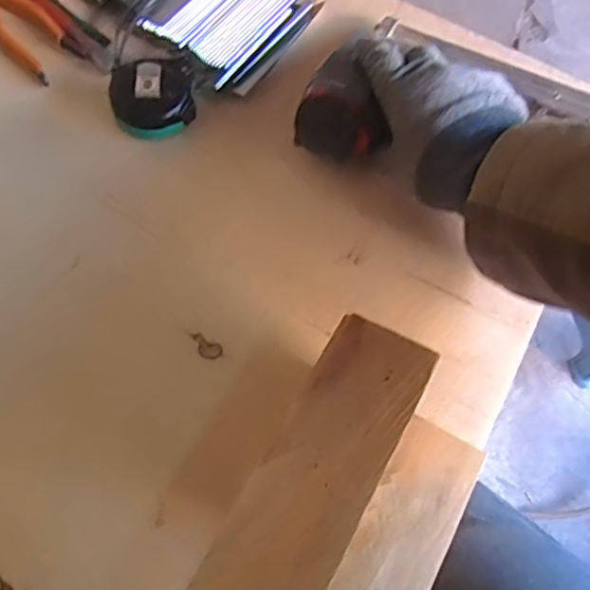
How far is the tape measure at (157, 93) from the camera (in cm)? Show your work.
Edges: (108, 97), (194, 97)
True size ≈ 7.1 cm
Size in pixels = 194 − 108 = 86 px
Focal length ≈ 600 px
Distance from the camera = focal length × true size / size in pixels = 600 × 7.1 / 86 = 49.5 cm
